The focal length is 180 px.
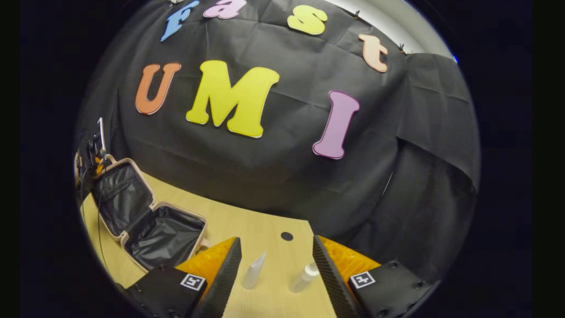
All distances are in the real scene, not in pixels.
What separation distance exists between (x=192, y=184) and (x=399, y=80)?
1256 millimetres

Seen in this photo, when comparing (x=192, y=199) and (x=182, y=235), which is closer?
(x=182, y=235)

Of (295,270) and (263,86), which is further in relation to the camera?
(263,86)

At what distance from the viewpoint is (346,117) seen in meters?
0.724

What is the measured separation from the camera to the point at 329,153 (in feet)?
2.490

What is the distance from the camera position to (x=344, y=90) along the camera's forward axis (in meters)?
0.698

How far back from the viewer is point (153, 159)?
0.717m

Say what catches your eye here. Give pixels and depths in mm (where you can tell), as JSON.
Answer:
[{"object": "open suitcase", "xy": [154, 219], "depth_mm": 432}, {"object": "wooden table", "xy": [265, 316]}, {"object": "white tube", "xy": [254, 271], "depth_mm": 314}, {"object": "small white bottle", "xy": [304, 278], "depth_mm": 349}]

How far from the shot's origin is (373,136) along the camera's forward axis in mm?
798

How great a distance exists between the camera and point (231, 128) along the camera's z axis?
2.308 feet

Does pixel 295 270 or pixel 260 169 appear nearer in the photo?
pixel 295 270

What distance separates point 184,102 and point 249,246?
727mm

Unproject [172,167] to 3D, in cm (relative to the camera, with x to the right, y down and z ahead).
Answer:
(-53.3, 3.0, 73.2)

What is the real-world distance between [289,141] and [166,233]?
61.6 cm

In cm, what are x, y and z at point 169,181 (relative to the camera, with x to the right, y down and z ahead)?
(-57.5, 11.8, 75.5)

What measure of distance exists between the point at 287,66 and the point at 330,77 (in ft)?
0.637

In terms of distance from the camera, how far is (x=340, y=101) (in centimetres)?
70.1

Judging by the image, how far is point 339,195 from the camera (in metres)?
0.849
